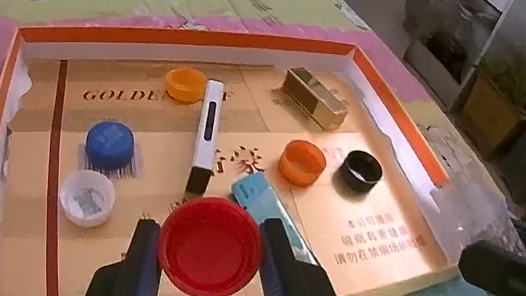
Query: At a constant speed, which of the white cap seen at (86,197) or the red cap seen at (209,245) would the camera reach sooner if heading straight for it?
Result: the red cap
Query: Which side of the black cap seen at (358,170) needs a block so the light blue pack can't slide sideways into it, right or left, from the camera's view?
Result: left
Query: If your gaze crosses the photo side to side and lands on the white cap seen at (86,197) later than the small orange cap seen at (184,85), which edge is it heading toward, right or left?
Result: left
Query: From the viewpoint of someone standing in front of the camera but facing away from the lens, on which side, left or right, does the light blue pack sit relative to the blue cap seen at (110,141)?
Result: right
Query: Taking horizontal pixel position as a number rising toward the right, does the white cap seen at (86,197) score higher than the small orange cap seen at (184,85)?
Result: no
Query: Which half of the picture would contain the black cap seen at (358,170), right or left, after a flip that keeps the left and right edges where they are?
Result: right
